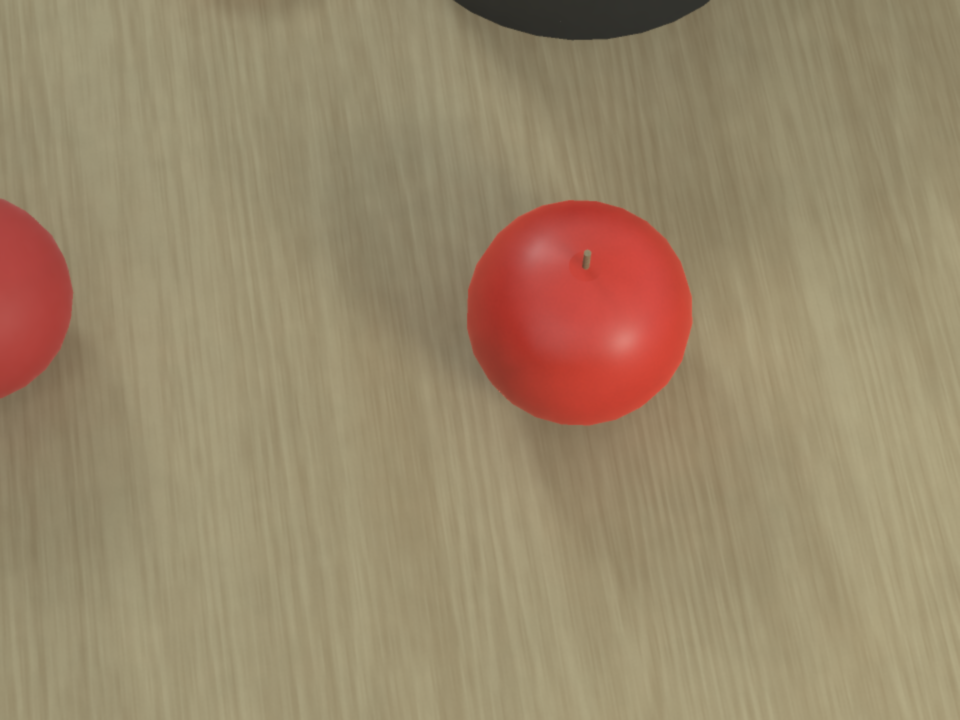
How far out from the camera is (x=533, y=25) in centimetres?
83.6

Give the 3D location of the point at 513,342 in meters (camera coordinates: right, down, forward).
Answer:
(0.012, -0.006, 0.721)

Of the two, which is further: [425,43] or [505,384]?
[425,43]

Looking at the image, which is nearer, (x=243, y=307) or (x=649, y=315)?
(x=649, y=315)

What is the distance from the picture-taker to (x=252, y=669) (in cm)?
73.5

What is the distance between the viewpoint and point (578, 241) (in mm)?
723

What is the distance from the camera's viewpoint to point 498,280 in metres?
0.727

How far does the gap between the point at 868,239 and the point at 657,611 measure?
0.173 m

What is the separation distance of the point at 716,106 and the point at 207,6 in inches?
8.22

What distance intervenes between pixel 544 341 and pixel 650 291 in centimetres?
4.1

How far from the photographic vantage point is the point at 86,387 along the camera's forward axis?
777mm

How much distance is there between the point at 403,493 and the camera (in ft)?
2.502

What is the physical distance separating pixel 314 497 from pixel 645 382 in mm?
129

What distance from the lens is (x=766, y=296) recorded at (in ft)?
2.616

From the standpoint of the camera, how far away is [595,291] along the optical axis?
71.5cm

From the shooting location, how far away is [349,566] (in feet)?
2.464

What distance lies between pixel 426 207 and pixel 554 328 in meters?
0.117

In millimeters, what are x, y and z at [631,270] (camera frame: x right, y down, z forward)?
(52, -31, 720)

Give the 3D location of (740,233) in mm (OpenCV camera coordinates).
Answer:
(101, -49, 808)

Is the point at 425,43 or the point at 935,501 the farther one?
the point at 425,43

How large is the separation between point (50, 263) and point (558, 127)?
0.690 feet
